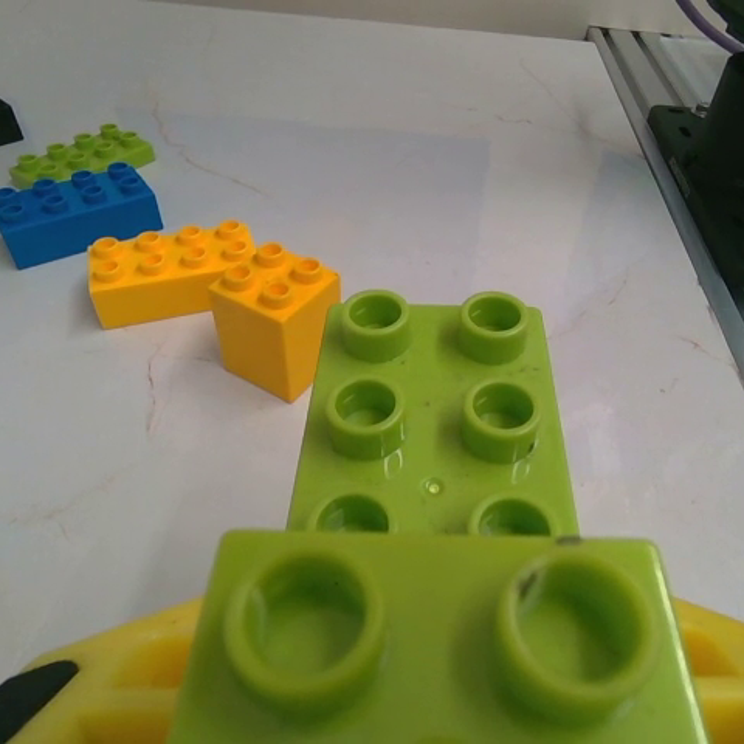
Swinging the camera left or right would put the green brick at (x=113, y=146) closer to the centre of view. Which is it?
Left

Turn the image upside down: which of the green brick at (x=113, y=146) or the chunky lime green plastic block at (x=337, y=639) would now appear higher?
The chunky lime green plastic block

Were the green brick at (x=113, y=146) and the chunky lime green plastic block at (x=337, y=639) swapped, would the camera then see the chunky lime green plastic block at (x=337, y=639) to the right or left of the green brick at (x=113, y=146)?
Left

